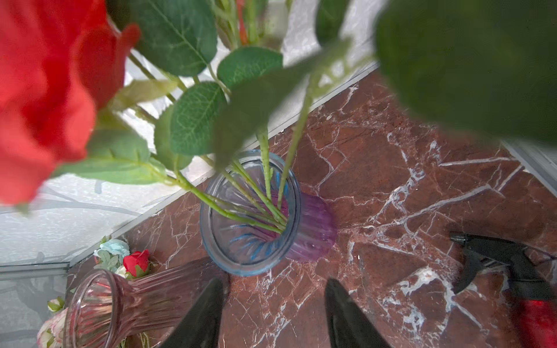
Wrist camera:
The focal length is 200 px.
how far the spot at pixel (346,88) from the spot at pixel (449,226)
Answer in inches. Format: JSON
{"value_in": 11.3}
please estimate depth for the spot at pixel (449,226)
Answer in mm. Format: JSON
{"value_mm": 279}
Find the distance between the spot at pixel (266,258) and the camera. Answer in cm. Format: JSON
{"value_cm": 15.5}
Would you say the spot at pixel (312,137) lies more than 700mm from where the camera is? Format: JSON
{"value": false}
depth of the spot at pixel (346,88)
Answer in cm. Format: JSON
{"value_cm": 40.6}
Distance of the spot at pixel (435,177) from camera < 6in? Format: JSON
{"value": false}
